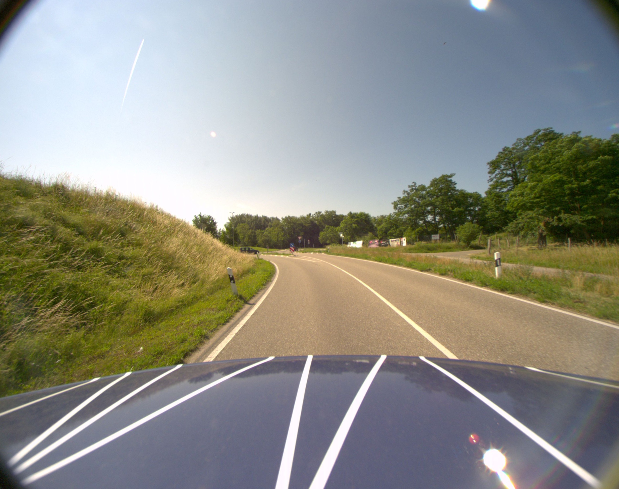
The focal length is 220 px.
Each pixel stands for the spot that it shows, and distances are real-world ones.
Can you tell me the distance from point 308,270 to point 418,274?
6.63 meters

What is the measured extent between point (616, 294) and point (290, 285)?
29.9 ft

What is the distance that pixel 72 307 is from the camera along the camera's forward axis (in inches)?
180

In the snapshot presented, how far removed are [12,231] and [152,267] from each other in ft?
10.9

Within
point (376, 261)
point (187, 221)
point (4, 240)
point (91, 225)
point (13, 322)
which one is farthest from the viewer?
point (187, 221)

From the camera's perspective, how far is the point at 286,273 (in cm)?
1312

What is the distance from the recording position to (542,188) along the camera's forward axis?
23.9 metres

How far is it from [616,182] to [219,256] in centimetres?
3689

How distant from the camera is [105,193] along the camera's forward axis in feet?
37.9

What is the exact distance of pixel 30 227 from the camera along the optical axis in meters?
6.03

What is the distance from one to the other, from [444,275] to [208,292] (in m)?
9.15

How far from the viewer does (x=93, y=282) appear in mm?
4960

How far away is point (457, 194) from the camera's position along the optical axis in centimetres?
7154

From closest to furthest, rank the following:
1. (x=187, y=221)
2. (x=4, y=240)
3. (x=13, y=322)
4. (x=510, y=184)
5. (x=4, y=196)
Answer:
(x=13, y=322)
(x=4, y=240)
(x=4, y=196)
(x=187, y=221)
(x=510, y=184)

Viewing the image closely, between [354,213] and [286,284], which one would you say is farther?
[354,213]

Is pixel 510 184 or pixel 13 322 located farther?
pixel 510 184

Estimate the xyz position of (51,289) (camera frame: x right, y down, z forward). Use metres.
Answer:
(-5.34, 0.87, 4.48)

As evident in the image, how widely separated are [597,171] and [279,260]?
3335 centimetres

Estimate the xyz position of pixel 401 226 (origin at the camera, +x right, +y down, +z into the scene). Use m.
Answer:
(28.76, -6.60, 69.15)

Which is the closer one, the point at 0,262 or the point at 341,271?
the point at 0,262

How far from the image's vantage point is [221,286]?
9.28 m

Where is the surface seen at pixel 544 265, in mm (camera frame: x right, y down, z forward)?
(13838, 1100, 12860)

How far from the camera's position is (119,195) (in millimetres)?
13065
